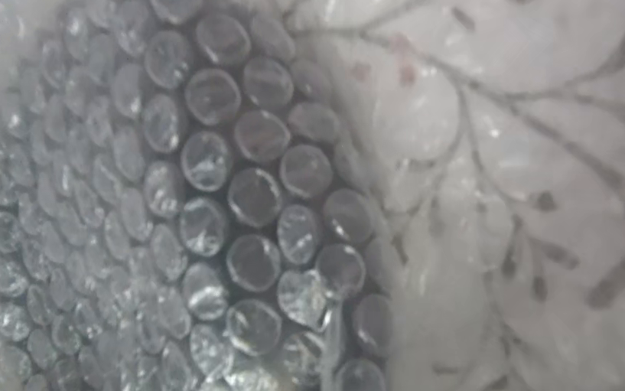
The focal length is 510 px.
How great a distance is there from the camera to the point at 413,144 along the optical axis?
0.100 metres

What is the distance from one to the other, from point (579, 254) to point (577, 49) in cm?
3.1

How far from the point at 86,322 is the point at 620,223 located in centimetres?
13.7

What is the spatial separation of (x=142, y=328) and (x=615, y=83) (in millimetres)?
118

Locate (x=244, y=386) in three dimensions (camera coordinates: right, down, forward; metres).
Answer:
(-0.015, 0.042, 0.119)

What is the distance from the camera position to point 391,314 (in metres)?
0.102

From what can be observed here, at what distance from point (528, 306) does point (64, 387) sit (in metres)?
0.144

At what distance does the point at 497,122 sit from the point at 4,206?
5.63 inches

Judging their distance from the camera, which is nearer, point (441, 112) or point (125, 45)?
point (441, 112)

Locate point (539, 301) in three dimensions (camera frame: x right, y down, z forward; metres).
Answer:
(0.041, 0.018, 0.085)

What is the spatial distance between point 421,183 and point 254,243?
38 millimetres

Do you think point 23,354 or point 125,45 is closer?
point 125,45

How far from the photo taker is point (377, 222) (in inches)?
4.05

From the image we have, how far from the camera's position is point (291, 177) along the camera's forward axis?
0.357 ft

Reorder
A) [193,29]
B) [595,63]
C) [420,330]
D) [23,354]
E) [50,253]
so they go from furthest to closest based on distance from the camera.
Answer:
[23,354] > [50,253] > [193,29] > [420,330] > [595,63]

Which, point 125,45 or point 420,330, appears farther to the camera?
point 125,45

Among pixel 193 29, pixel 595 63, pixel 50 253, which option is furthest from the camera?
pixel 50 253

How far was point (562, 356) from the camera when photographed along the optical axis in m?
0.083

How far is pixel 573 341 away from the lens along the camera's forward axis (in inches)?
3.23

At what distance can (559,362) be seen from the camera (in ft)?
0.274

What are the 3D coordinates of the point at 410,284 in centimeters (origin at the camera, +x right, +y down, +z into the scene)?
(2.0, 1.7, 10.1)

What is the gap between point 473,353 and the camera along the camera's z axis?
94 millimetres

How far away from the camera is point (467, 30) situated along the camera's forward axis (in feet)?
0.301
